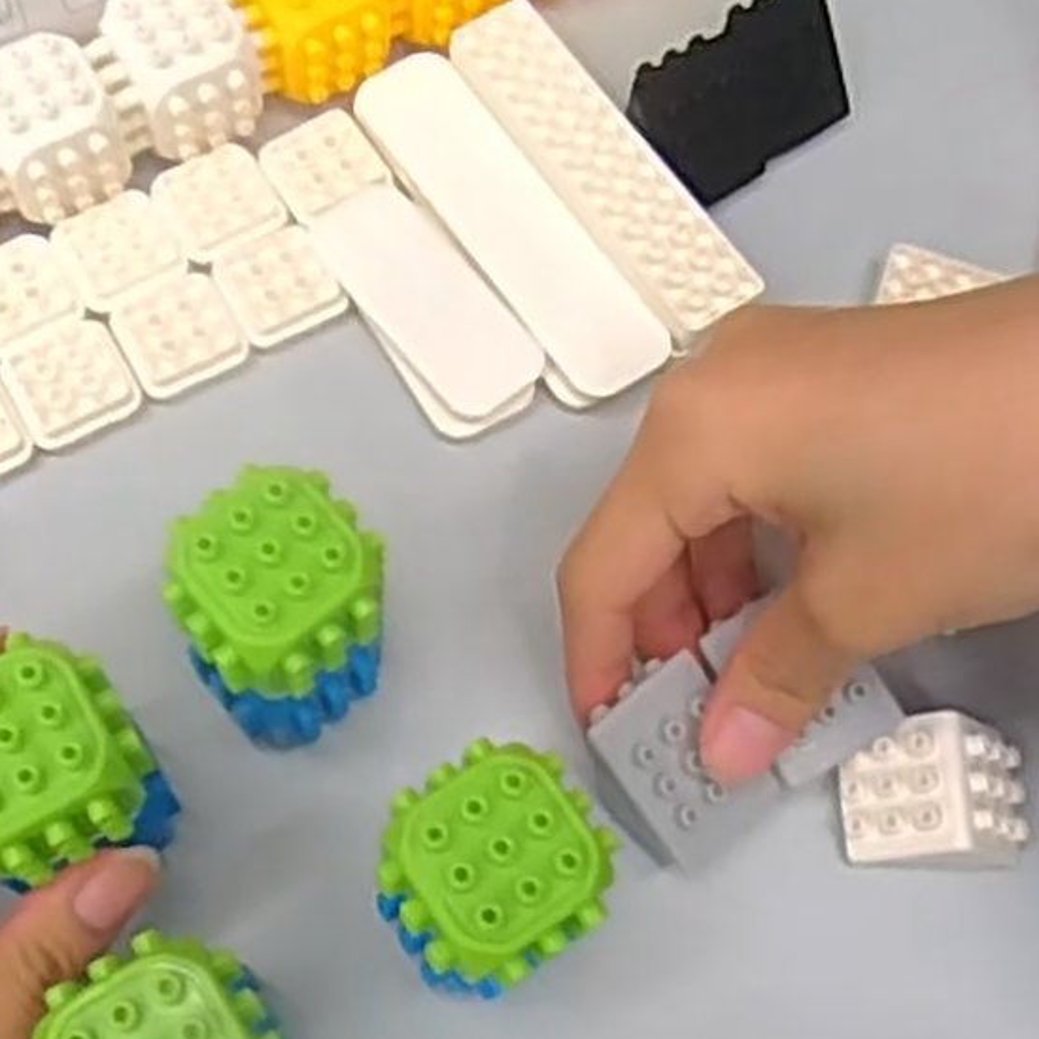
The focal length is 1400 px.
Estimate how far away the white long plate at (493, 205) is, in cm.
34.8
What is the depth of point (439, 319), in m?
0.340
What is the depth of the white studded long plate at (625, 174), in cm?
34.9
